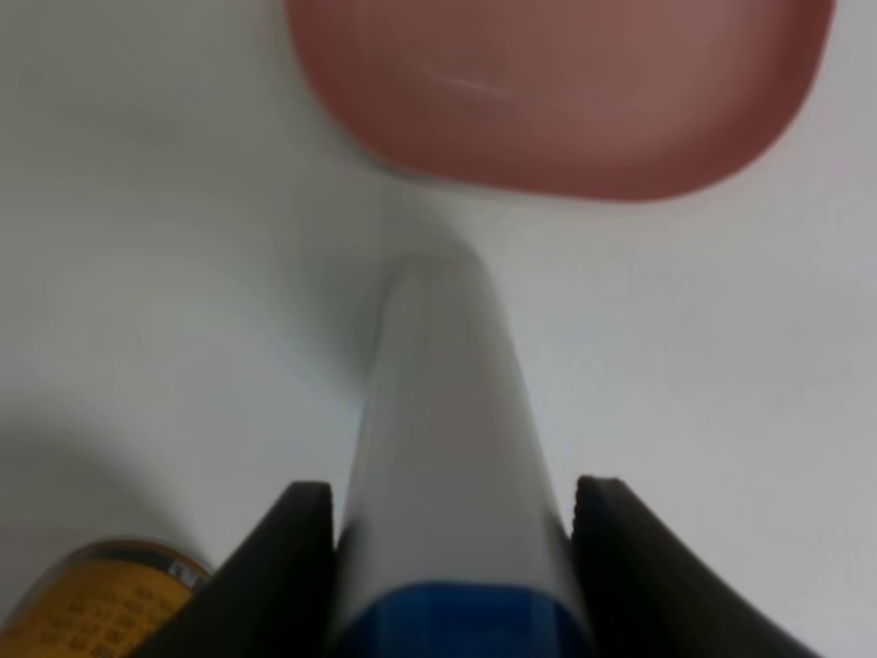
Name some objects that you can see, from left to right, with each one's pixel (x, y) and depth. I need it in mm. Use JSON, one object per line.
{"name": "orange can", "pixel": [107, 598], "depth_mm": 206}
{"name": "pink plastic tray", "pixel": [604, 99], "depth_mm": 220}

